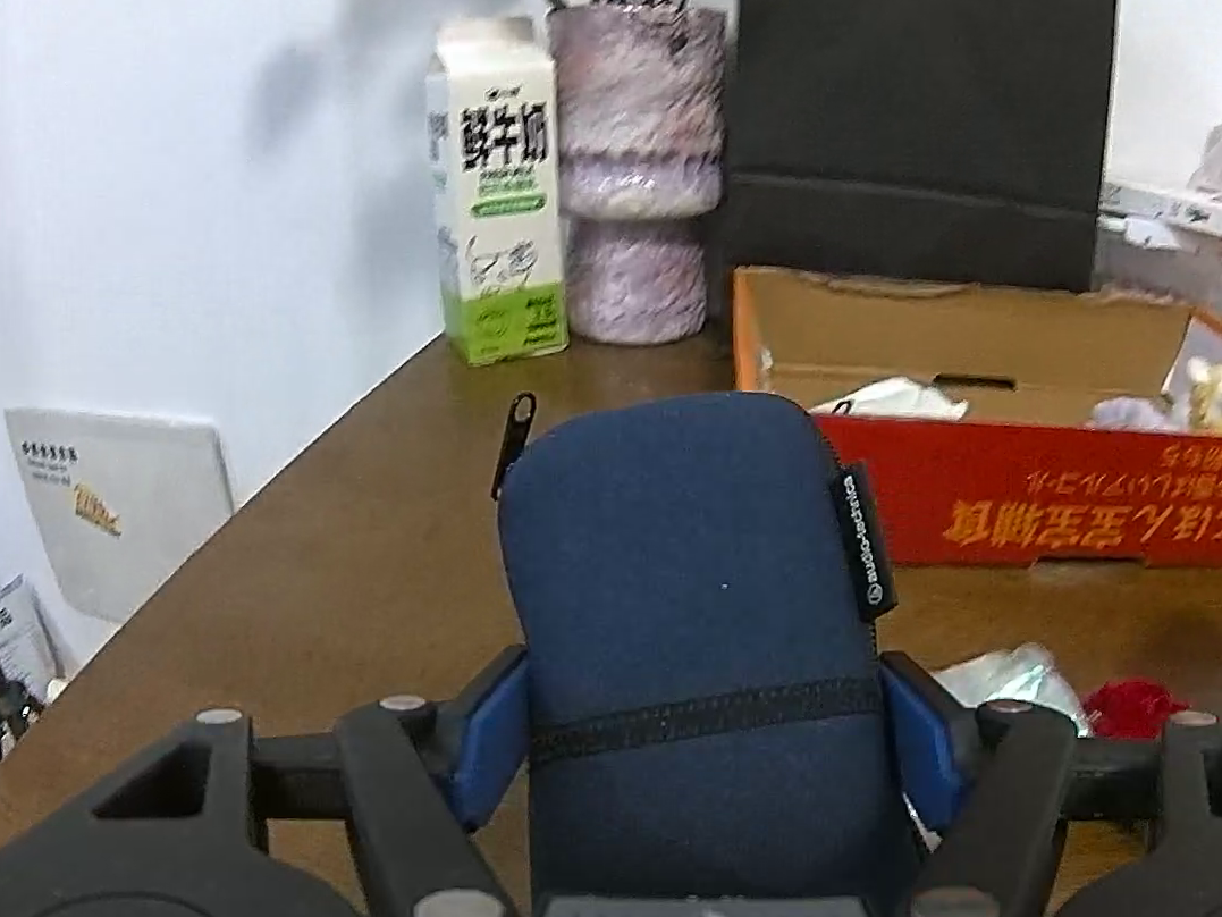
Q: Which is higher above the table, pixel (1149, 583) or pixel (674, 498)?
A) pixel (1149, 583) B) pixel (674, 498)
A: B
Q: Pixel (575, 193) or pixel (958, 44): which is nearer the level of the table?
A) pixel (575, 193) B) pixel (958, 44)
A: A
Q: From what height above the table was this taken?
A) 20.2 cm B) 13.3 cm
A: A
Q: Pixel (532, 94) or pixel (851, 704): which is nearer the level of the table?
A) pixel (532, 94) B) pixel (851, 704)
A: B
